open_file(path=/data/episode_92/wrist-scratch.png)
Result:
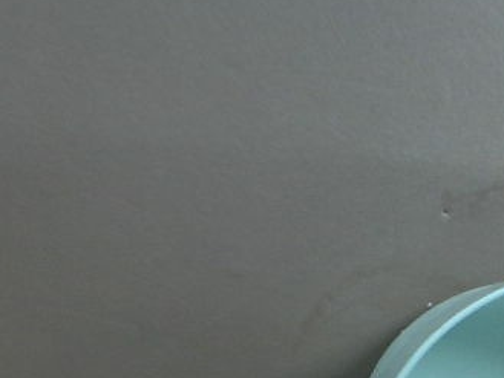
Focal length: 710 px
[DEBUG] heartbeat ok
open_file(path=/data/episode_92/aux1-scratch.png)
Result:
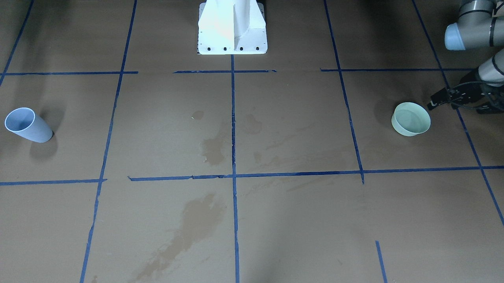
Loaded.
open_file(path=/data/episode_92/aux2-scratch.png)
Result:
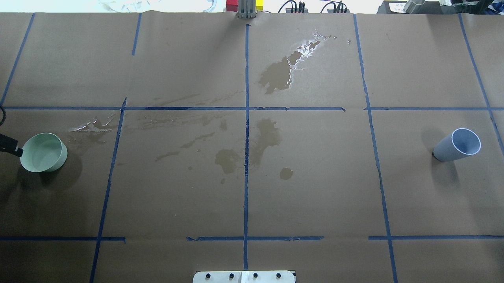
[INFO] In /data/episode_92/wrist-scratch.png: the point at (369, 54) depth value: 21.6cm
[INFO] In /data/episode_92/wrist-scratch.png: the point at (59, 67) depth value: 20.6cm
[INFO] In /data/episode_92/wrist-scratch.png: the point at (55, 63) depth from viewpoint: 20.5cm
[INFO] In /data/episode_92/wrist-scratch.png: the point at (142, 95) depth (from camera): 20.8cm
